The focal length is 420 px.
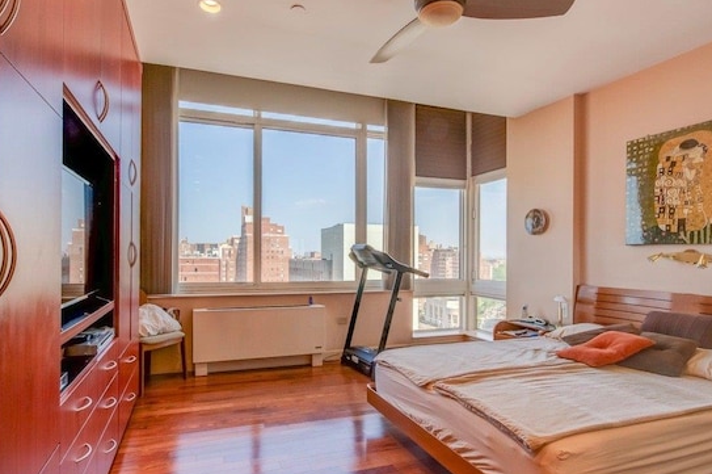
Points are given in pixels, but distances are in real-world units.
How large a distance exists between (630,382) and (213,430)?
267 centimetres

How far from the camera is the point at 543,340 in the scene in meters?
3.49

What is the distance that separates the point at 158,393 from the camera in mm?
3587

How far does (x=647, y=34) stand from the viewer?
3.02m

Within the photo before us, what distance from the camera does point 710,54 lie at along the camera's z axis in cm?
316

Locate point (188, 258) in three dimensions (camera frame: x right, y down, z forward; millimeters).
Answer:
(-1769, 224, 4337)

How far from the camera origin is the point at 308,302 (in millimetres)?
4646

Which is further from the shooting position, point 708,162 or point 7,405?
point 708,162

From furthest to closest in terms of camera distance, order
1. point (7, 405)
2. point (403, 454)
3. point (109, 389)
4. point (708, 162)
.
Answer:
1. point (708, 162)
2. point (403, 454)
3. point (109, 389)
4. point (7, 405)

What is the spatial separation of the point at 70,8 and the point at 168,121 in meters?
2.81

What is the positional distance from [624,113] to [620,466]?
10.2 feet

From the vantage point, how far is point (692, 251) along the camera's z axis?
10.4ft

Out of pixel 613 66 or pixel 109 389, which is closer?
pixel 109 389

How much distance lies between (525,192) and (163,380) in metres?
4.24

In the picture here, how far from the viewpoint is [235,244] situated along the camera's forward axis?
4538mm

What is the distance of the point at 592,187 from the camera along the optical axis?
4004 mm

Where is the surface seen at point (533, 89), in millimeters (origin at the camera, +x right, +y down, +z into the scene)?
(1661, -1377, 3990)

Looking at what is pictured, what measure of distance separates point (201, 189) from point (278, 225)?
90 centimetres

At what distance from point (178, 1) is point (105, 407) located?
244 cm

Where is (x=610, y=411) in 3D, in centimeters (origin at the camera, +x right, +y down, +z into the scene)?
(116, 79, 191)

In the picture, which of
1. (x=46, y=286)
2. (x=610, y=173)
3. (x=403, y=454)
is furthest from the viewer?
(x=610, y=173)

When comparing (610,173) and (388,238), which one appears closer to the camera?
(610,173)

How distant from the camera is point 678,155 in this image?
3288mm
